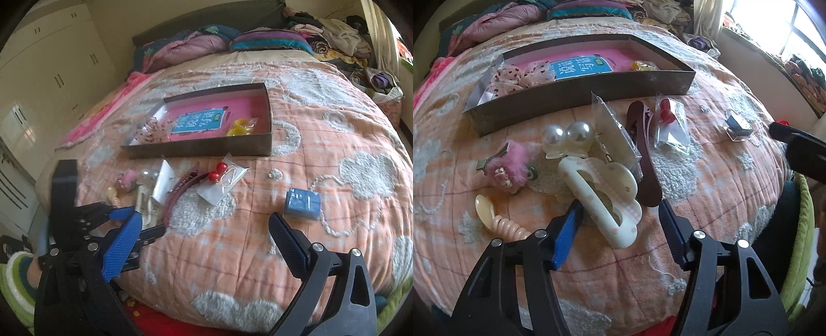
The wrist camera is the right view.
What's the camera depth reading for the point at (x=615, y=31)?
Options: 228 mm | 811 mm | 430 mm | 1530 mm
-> 430 mm
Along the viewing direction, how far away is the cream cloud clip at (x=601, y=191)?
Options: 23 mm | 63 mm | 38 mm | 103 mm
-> 103 mm
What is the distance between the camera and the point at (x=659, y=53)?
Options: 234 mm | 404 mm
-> 234 mm
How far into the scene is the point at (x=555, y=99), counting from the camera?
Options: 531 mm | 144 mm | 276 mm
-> 144 mm
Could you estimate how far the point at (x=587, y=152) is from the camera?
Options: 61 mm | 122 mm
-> 122 mm
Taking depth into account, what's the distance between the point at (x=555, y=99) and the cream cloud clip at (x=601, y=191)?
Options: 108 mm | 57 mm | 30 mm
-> 108 mm
